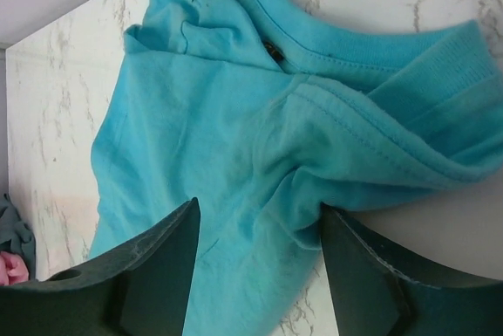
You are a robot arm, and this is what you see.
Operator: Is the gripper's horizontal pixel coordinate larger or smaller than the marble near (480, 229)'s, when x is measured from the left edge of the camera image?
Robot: smaller
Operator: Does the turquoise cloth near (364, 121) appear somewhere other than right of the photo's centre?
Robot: no
